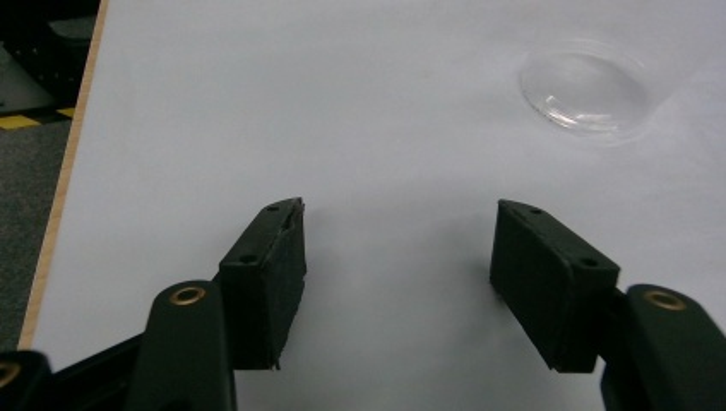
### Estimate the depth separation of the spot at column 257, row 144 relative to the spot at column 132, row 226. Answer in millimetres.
27 millimeters

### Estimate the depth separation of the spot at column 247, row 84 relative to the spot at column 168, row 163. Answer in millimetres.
30 millimeters

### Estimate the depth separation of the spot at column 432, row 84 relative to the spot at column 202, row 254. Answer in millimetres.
64 millimeters

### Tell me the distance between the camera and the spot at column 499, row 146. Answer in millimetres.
201 millimeters

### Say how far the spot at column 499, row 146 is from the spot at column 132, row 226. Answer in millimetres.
184 millimeters

